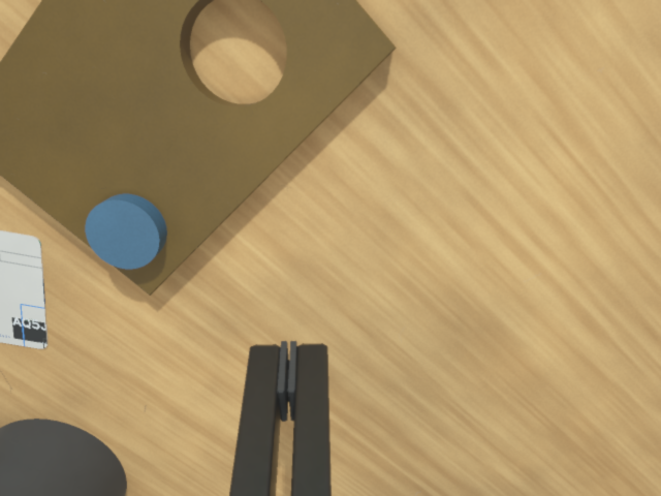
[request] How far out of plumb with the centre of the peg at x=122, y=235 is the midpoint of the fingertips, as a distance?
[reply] 6.8 centimetres.
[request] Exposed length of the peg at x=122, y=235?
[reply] 0.8 centimetres.
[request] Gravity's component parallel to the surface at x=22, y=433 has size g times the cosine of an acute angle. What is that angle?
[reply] 1 deg.
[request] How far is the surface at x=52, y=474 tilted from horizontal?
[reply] 89 deg.
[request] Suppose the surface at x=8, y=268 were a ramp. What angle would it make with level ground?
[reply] 0 deg.
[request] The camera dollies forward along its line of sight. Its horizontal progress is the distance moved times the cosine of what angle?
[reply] 67 deg.
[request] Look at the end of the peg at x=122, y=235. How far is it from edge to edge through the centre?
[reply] 2.6 centimetres.
